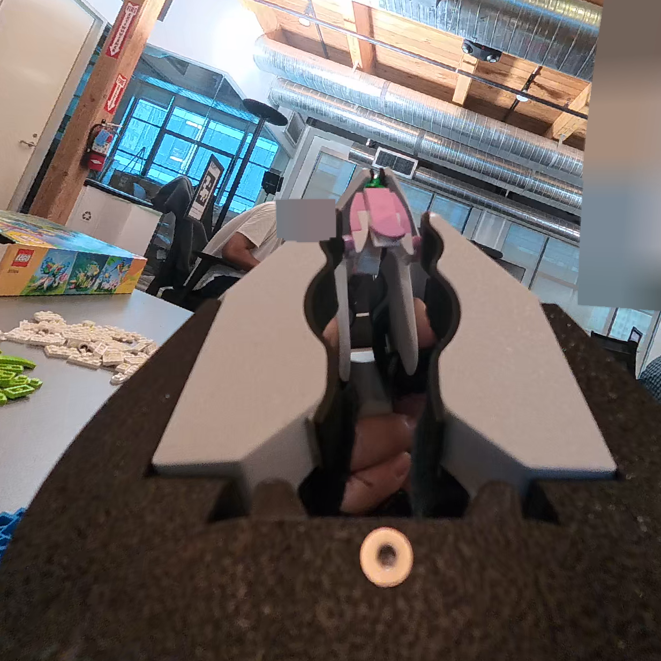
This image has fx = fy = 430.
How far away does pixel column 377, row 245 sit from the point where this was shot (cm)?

Depth: 13.3 centimetres.

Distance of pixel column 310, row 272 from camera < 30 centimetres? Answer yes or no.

yes

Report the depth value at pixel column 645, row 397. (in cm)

Depth: 7.0 centimetres.

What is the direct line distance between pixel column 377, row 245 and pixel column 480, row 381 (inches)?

That's roughly 2.7 inches.

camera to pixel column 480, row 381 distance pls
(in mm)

About 76 millimetres.

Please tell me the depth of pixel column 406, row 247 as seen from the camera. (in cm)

I'd estimate 13.3 centimetres.

